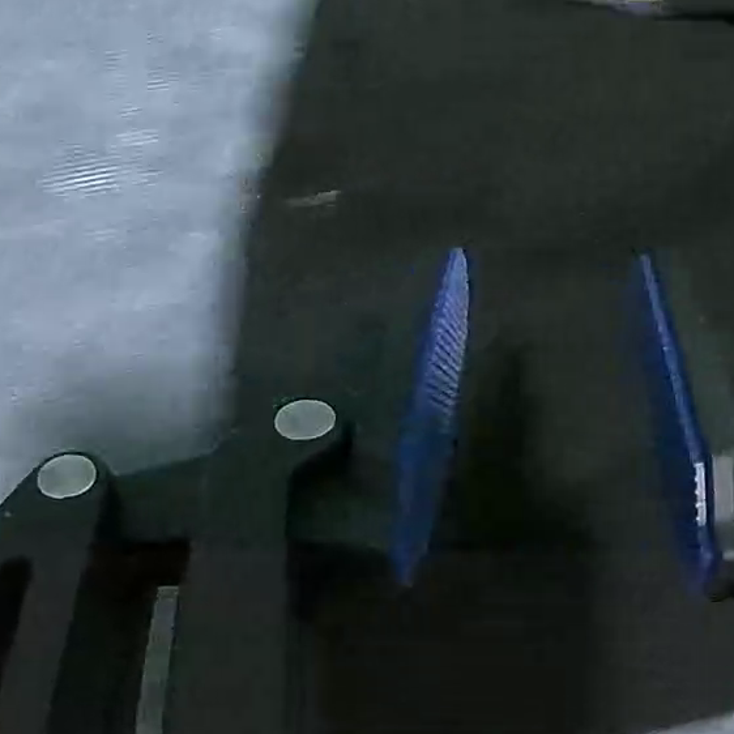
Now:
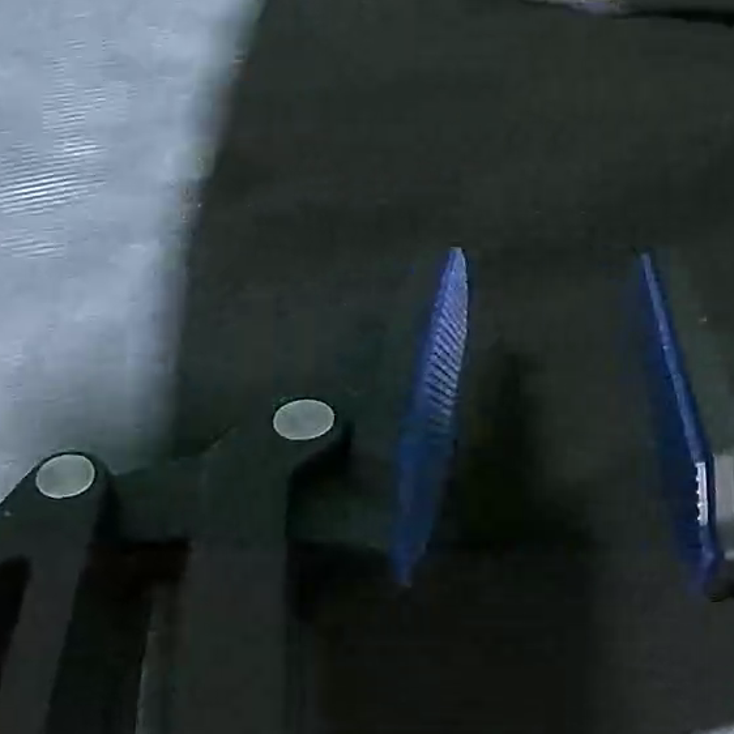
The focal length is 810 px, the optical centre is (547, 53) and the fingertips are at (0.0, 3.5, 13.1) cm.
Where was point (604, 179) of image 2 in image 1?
[645, 176]
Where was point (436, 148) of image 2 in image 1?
[486, 144]
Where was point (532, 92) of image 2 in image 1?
[577, 90]
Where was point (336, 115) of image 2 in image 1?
[390, 110]
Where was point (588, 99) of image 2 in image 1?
[630, 98]
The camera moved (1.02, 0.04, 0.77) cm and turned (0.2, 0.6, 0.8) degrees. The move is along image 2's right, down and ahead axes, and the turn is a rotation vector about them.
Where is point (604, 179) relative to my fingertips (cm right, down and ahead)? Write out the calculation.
In image 1: (645, 176)
Lens distortion: small
Corrected for the turn = (645, 176) rotated by (-0.2, -0.6, -0.8) degrees = (638, 177)
Disparity in x = 638 - 604 = 34 px
Pixels from centre = 638 - 547 = 91 px
Depth = (focal length · move right - pixels from centre · move ahead) / disparity = (810 · 1.02 - 91 · 0.77) / 34 = (826.2 - 70.07) / 34 = 756.13 / 34 = 22.2 cm
Right of the camera = (x - centre x) · depth / focal length = (604 - 547) · 22.2 / 810 = 1.6 cm
Down from the camera = (y - centre y) · depth / focal length = (179 - 53) · 22.2 / 810 = 3.5 cm
Offset = (right, down, depth) - fingertips = (1.6, 3.5, 22.2) - (0.0, 3.5, 13.1) = (1.6, 0.0, 9.1) cm
Would the fingertips close on that exact spot? no
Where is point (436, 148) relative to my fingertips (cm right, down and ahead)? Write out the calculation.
In image 1: (486, 144)
Lens distortion: small
Corrected for the turn = (486, 144) rotated by (-0.2, -0.6, -0.8) degrees = (479, 148)
Disparity in x = 479 - 436 = 43 px
Pixels from centre = 479 - 547 = -68 px
Depth = (focal length · move right - pixels from centre · move ahead) / disparity = (810 · 1.02 - (-68) · 0.77) / 43 = (826.2 - (-52.36)) / 43 = 878.56 / 43 = 20.4 cm
Right of the camera = (x - centre x) · depth / focal length = (436 - 547) · 20.4 / 810 = -2.8 cm
Down from the camera = (y - centre y) · depth / focal length = (148 - 53) · 20.4 / 810 = 2.4 cm
Offset = (right, down, depth) - fingertips = (-2.8, 2.4, 20.4) - (0.0, 3.5, 13.1) = (-2.8, -1.1, 7.3) cm
Would the fingertips close on that exact spot? no
